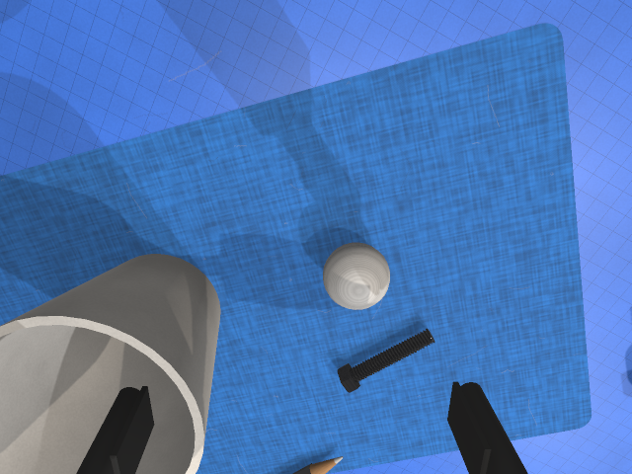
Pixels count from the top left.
Determine whether the bolt at <382, 360> is located at a distance greater than 0.09m from the camera.
(A) No
(B) Yes
(B) Yes

Determine whether pixel <116, 51> is located at a distance greater than 0.097m from the camera.
(A) Yes
(B) No
(A) Yes

Determine whether pixel <499, 93> is located at a distance greater than 0.1m from the camera.
(A) Yes
(B) No
(A) Yes

Determine whether the ball at <356, 276> is located at a distance greater than 0.43m from the camera.
(A) No
(B) Yes
(A) No

Determine whether the cup at <81, 372> is located at a distance greater than 0.3m from the camera.
(A) Yes
(B) No
(B) No

Determine whether pixel <14, 58> is located at a distance greater than 0.09m from the camera.
(A) No
(B) Yes
(B) Yes

how far apart the bolt at <382, 360> and the ball at <356, 276>
(A) 0.059m
(B) 0.091m
(A) 0.059m

Pick the farther one: pixel <340, 268> or pixel <443, 460>.
(A) pixel <340, 268>
(B) pixel <443, 460>
(B) pixel <443, 460>

